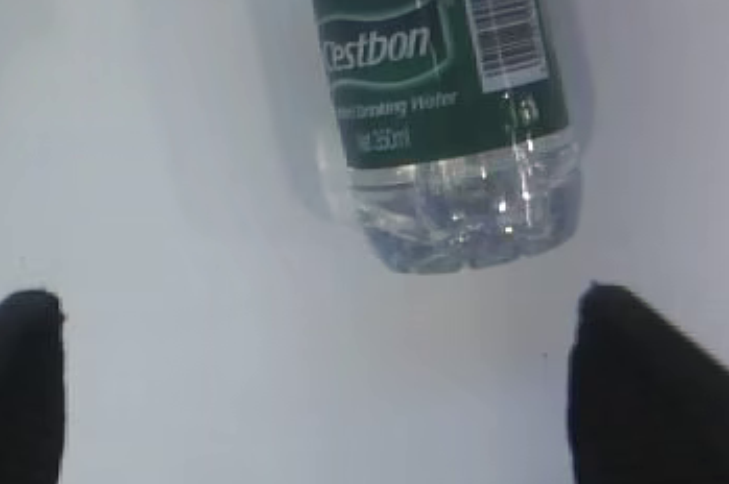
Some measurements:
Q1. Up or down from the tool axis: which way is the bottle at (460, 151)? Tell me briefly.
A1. Shift down.

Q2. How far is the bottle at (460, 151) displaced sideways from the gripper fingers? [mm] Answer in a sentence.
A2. To be in line with the bottle at (460, 151), the fingertips should slide 38 mm right.

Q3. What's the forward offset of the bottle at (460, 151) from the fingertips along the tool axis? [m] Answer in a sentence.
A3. Moving straight along its axis, the tool tip reaches the level of the bottle at (460, 151) after 0.133 m.

